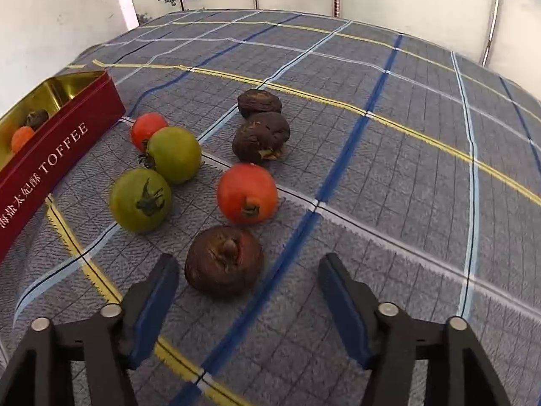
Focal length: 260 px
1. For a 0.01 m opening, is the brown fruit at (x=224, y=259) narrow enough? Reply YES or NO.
NO
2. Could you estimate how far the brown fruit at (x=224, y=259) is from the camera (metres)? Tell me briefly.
Relative to the camera, the brown fruit at (x=224, y=259) sits at a depth of 0.112 m.
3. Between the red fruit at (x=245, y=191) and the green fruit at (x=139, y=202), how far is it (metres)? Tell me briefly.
distance from the green fruit at (x=139, y=202) to the red fruit at (x=245, y=191) is roughly 0.056 m
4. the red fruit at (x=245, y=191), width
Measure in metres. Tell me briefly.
To grasp the red fruit at (x=245, y=191), the gripper must open about 0.031 m.
